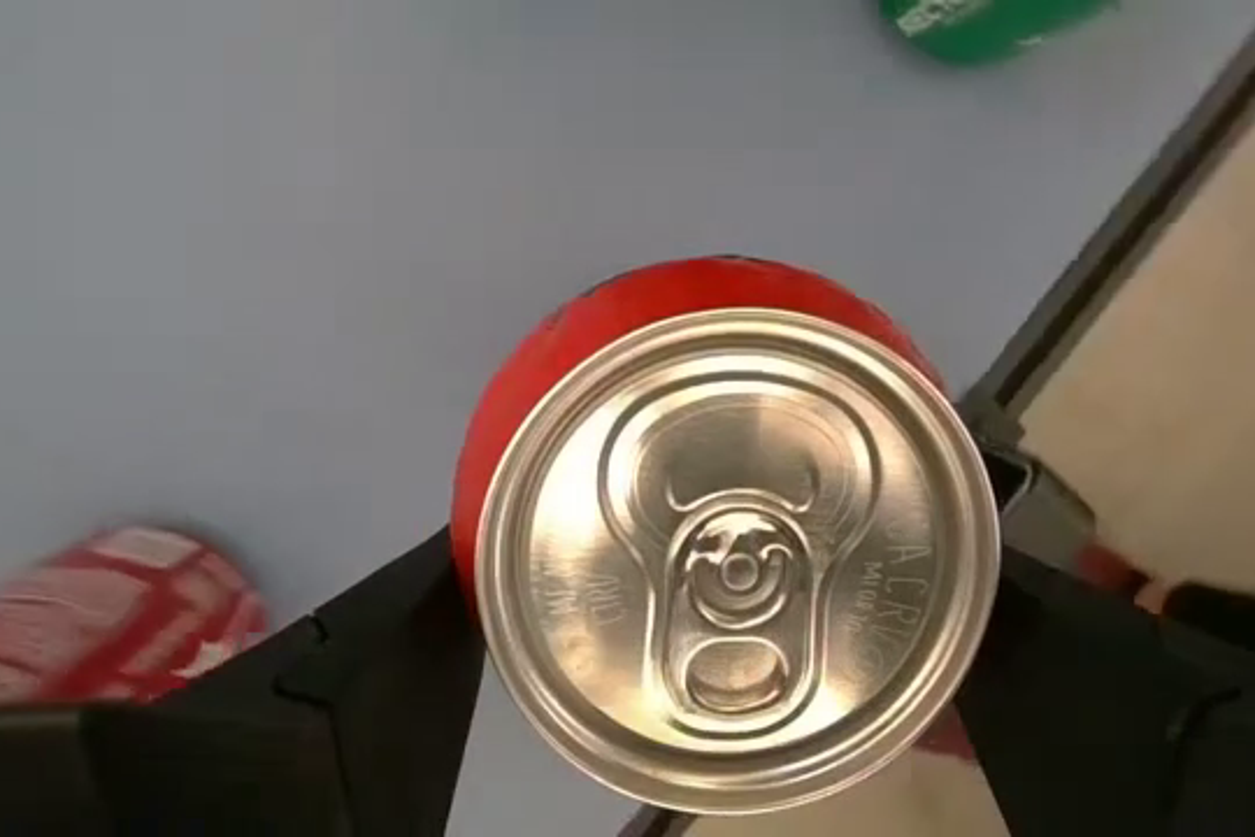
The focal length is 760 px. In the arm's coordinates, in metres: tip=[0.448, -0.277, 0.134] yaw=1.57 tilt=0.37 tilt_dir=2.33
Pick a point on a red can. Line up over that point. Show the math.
Red can: pixel (133, 612)
Spot straight below the gripper: (708, 556)
Gap right in the picture ~ -0.104 m
Gap up in the picture ~ -0.028 m
Picture right, in the arm's axes = (cos(yaw), sin(yaw)) = (cos(1.57), sin(1.57)) = (0.001, 1.000)
Picture up, in the arm's axes = (-sin(yaw), cos(yaw)) = (-1.000, 0.001)
Move = gap right * picture right + gap up * picture up = -0.104 * (0.001, 1.000) + (-0.028) * (-1.000, 0.001) = (0.028, -0.104) m
Target = tip + move = (0.448, -0.277) + (0.028, -0.104) = (0.476, -0.381) m
Distance to move = sqrt(0.028**2 + (-0.104)**2) = 0.108 m
Lined up before moving (within 0.02 m)? 0.108 >= 0.02, so no
